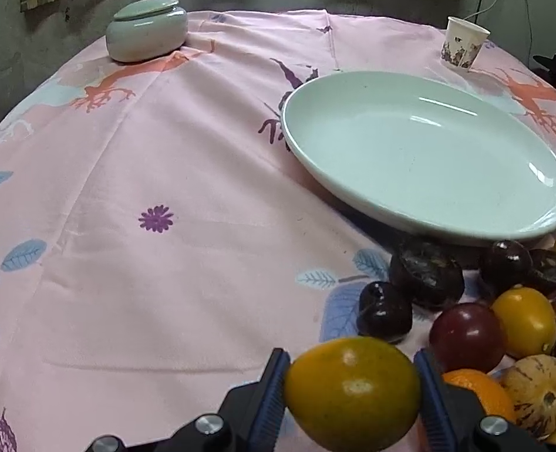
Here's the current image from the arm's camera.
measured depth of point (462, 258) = 20.4 cm
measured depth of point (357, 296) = 19.4 cm
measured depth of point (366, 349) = 9.8 cm
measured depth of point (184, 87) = 39.8 cm
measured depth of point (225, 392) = 15.2 cm
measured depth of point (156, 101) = 37.2 cm
